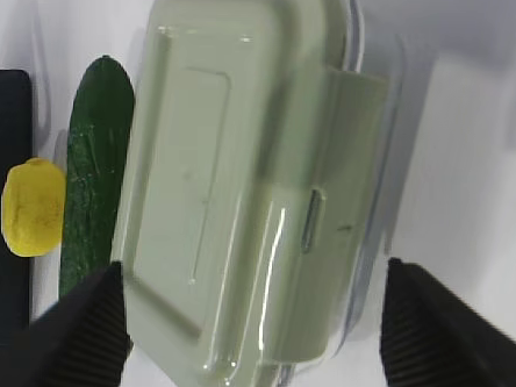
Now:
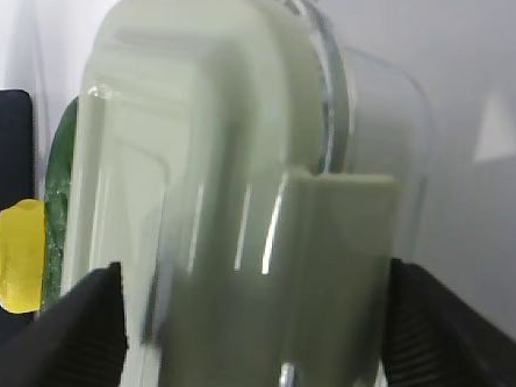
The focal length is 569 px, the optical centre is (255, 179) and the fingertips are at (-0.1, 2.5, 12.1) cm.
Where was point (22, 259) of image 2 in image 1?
[33, 206]
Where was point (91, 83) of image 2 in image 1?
[157, 25]
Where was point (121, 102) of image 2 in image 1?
[186, 38]
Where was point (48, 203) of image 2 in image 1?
[70, 146]
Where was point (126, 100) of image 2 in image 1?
[190, 35]
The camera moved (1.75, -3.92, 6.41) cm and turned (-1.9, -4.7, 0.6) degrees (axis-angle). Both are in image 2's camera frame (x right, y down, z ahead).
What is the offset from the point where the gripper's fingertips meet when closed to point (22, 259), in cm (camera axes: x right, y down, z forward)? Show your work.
Same point in image 1: (33, 206)
Lens distortion: small
With the camera's turn undone = (33, 206) rotated by (1.9, 4.7, -0.6) degrees = (86, 189)
Parallax in y = 189 - 259 = -70 px
Pixels from centre = 189 - 179 = 10 px
Depth = (focal length · move down - pixels from centre · move ahead) / parallax = (569 · (-3.92) - 10 · 6.41) / (-70) = (-2230.48 - 64.1) / (-70) = -2294.58 / (-70) = 32.8 cm
Right of the camera = (x - centre x) · depth / focal length = (22 - 255) · 32.8 / 569 = -13.4 cm
Down from the camera = (y - centre y) · depth / focal length = (259 - 179) · 32.8 / 569 = 4.6 cm
From the fingertips = (right, down, depth) - fingertips = (-13.4, 4.6, 32.8) - (-0.1, 2.5, 12.1) = (-13.3, 2.1, 20.7) cm
Between the fingers? no
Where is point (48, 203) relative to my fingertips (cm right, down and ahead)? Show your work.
Same point in image 1: (70, 146)
Lens distortion: small
With the camera's turn undone = (70, 146) rotated by (1.9, 4.7, -0.6) degrees = (120, 130)
Parallax in y = 130 - 203 = -73 px
Pixels from centre = 130 - 179 = -49 px
Depth = (focal length · move down - pixels from centre · move ahead) / parallax = (569 · (-3.92) - (-49) · 6.41) / (-73) = (-2230.48 - (-314.09)) / (-73) = -1916.39 / (-73) = 26.3 cm
Right of the camera = (x - centre x) · depth / focal length = (48 - 255) · 26.3 / 569 = -9.6 cm
Down from the camera = (y - centre y) · depth / focal length = (203 - 179) · 26.3 / 569 = 1.1 cm
From the fingertips = (right, down, depth) - fingertips = (-9.6, 1.1, 26.3) - (-0.1, 2.5, 12.1) = (-9.5, -1.4, 14.2) cm
Between the fingers? no
